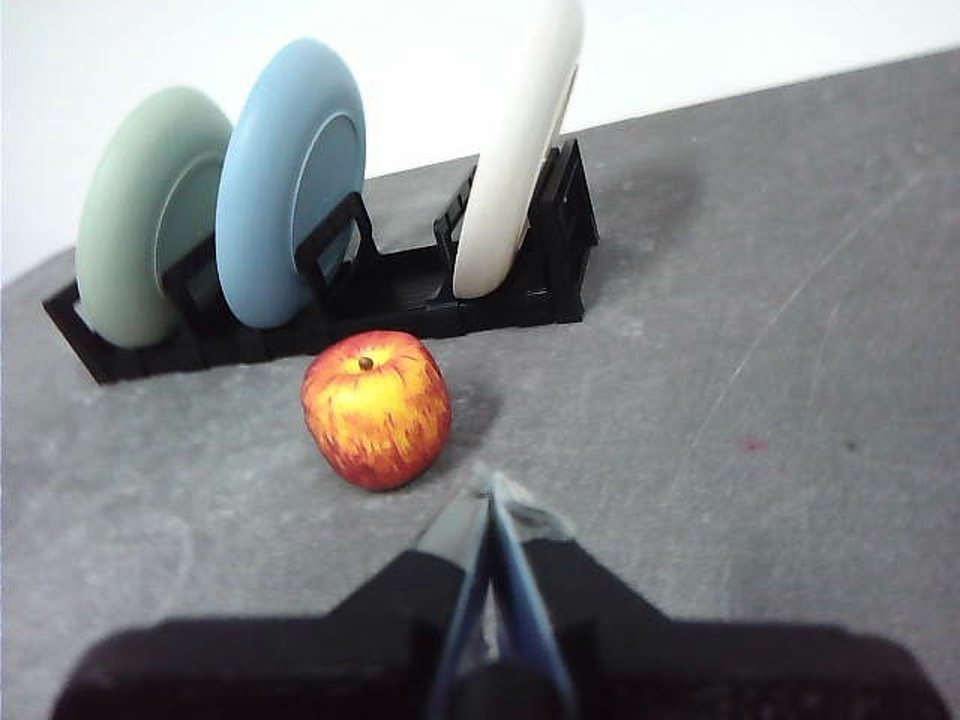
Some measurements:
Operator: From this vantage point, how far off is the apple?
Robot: Roughly 0.305 metres from the viewpoint.
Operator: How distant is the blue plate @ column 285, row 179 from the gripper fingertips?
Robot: Estimated at 0.321 metres.
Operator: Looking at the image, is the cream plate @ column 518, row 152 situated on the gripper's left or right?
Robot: The cream plate @ column 518, row 152? right.
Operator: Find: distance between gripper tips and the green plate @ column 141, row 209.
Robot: approx 0.392 metres
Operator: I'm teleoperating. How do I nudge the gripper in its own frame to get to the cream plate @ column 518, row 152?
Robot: Shift 0.014 metres right, 0.046 metres up and 0.242 metres forward.
